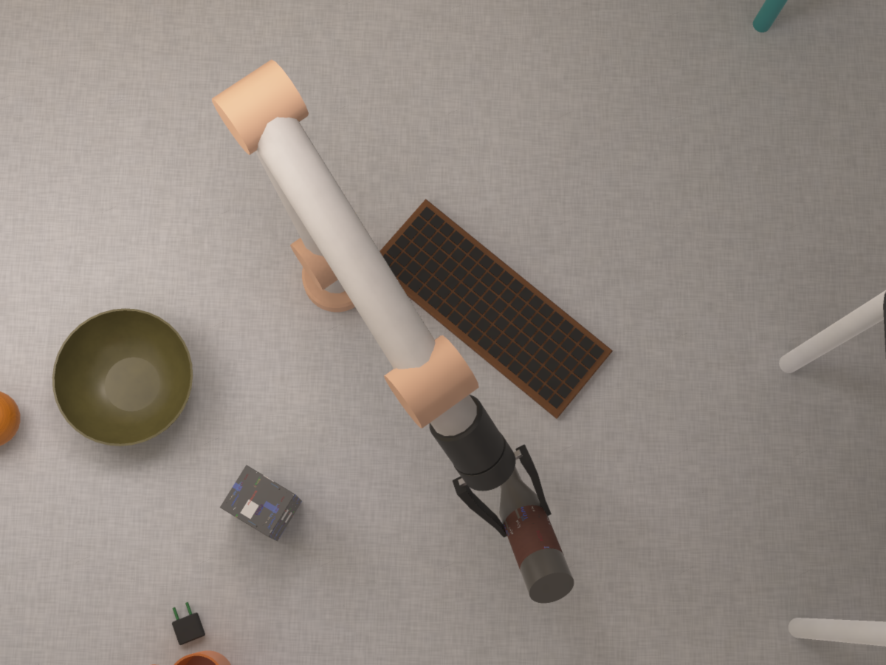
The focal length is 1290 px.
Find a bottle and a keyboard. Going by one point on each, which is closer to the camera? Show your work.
Bottle: at (534, 542), depth ~ 166.5 cm
Keyboard: at (493, 309), depth ~ 189.9 cm
Compare the depths: 166.5 < 189.9
Closer: bottle
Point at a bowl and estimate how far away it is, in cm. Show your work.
Location: (122, 377)
Edges: (52, 377), (192, 377)
Apparent size = 192 - 52 = 140 px
Actual size ~ 19.2 cm
Distance from the camera = focal length * actual size / apparent size = 1290 * 19.2 / 140 = 176.9 cm
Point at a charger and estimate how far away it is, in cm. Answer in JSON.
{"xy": [187, 626], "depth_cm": 179.4}
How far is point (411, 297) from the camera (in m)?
1.90
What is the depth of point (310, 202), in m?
1.48
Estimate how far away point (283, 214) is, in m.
1.93
